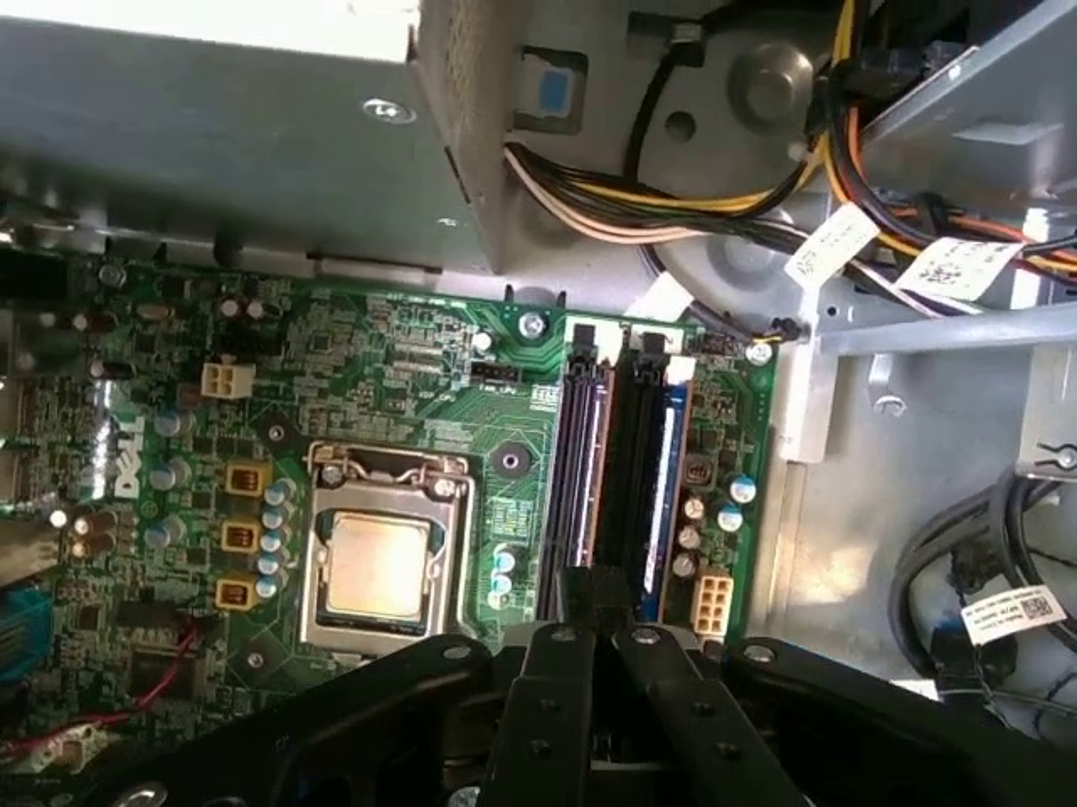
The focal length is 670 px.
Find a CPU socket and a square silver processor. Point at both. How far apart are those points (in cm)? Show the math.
CPU socket: at (391, 525), depth ≈ 20.8 cm
Square silver processor: at (376, 570), depth ≈ 20.9 cm
Difference across the image ≈ 1.5 cm
Depth difference = 20.9 - 20.8 = 0.1 cm
Distance = sqrt(difference across the image^2 + depth difference^2) = sqrt(1.5^2 + 0.1^2) = 1.5 cm
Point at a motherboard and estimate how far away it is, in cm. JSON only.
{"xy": [286, 478], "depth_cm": 21.0}
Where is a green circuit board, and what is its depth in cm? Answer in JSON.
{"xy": [360, 365], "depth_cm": 20.9}
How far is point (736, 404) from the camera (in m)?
0.21
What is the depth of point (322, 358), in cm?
20.9
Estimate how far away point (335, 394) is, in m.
0.21
